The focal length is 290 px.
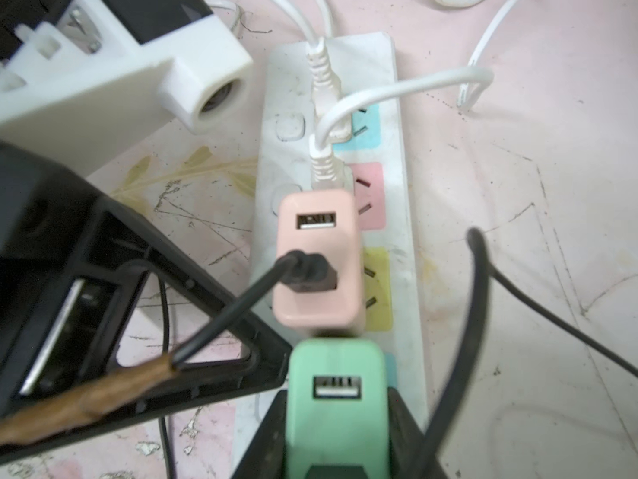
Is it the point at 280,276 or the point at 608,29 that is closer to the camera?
the point at 280,276

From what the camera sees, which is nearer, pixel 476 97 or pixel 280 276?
pixel 280 276

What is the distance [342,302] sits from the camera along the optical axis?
0.083 m

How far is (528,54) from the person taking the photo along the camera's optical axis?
183 mm

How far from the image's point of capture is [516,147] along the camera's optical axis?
0.165 metres

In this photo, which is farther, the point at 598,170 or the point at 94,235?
the point at 598,170

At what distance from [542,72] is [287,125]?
165 millimetres

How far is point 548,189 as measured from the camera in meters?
0.154

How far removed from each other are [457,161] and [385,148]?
5.3cm

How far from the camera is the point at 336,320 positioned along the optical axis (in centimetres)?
8.2

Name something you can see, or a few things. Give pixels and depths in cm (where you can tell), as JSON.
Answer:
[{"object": "mint-green USB charger", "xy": [336, 358], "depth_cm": 8.2}, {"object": "pink USB charger", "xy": [318, 308], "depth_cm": 8.3}, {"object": "power strip", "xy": [406, 237], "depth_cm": 13.0}, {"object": "black cable", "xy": [238, 308]}]

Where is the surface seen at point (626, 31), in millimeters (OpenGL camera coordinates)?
(199, 124, -177)

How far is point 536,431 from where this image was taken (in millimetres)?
123

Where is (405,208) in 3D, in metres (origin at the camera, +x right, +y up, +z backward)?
(0.041, 0.013, -0.135)

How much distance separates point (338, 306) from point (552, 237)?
0.441ft

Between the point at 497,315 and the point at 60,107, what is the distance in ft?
0.587

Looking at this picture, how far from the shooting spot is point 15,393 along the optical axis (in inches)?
3.00

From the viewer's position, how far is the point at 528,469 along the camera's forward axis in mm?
119
